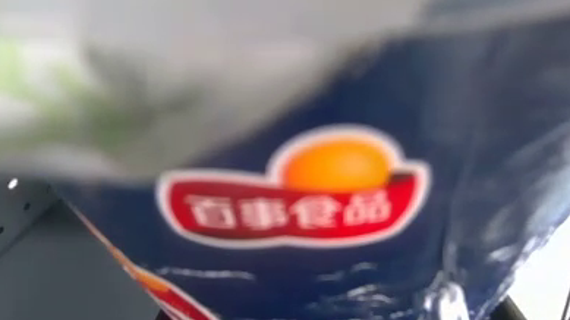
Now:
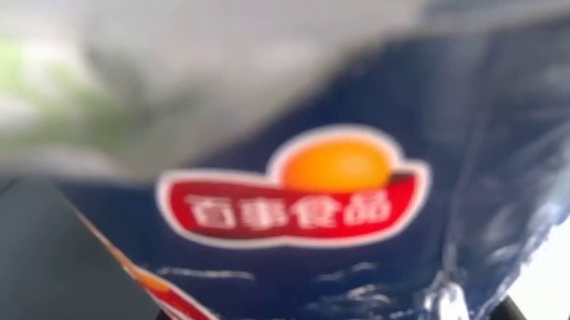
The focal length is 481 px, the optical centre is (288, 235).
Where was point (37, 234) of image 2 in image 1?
[37, 290]
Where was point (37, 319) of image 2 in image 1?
out of view
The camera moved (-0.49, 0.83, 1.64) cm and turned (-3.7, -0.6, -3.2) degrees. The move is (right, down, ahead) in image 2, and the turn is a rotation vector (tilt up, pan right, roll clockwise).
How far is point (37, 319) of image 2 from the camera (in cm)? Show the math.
Match in image 1: out of view, so can't triangulate
Estimated depth ≈ 27.9 cm
